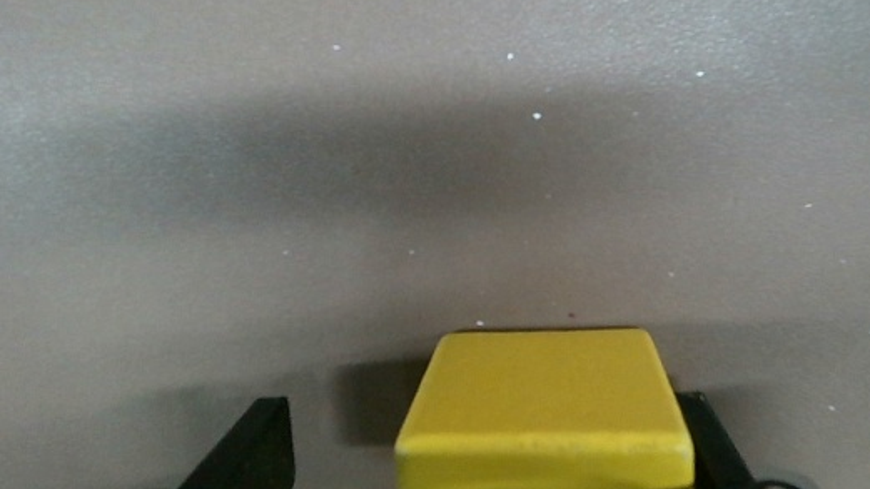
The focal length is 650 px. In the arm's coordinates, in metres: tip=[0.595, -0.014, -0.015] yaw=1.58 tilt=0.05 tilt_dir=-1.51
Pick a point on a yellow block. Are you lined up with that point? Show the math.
Yellow block: at (545, 451)
Spot straight below the gripper: (482, 409)
Offset right in the image ≈ 0.017 m
Offset up in the image ≈ 0.018 m, after correcting for the viewing angle (in raw pixels, the point is below the landing spot)
Image right, in the arm's axes = (cos(yaw), sin(yaw)) = (cos(1.58), sin(1.58)) = (-0.009, 1.000)
Image up, in the arm's axes = (-sin(yaw), cos(yaw)) = (-1.000, -0.009)
Move = offset right × image right + offset up × image up = 0.017 × (-0.009, 1.000) + 0.018 × (-1.000, -0.009) = (-0.018, 0.017) m
New position = tip + move = (0.595, -0.014) + (-0.018, 0.017) = (0.577, 0.003) m
Length of the move = √((-0.018)² + 0.017²) = 0.025 m
Lined up (within 0.02 m)? 0.025 ≥ 0.02, so no
